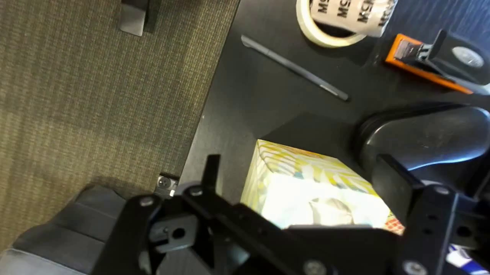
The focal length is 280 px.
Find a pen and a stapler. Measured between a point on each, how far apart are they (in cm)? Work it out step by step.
Pen: pixel (294, 68), depth: about 34.9 cm
Stapler: pixel (433, 61), depth: about 28.2 cm
Difference in the image plane: about 12.7 cm
Depth difference = 34.9 - 28.2 = 6.7 cm
Total distance = sqrt(difference in the image plane^2 + depth difference^2) = sqrt(12.7^2 + 6.7^2) = 14.4 cm
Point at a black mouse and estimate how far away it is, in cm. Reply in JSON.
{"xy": [428, 134], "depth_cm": 33.2}
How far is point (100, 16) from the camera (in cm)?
100.2
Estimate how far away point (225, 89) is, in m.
0.352
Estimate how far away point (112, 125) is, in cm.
108.6
